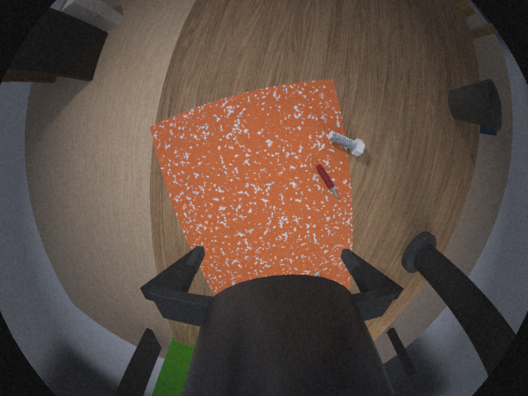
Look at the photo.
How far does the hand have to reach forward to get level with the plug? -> Still 101 millimetres.
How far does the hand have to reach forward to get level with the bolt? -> Still 96 millimetres.
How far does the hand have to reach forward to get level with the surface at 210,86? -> Still 113 millimetres.
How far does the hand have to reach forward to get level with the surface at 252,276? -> Still 110 millimetres.
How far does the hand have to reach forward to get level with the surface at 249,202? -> Still 111 millimetres.
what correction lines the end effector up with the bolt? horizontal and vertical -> It needs 92 millimetres right and 78 millimetres up.
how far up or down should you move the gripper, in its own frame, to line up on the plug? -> Roughly 32 millimetres up.
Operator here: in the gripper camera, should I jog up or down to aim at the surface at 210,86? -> Up in the wrist-cam view.
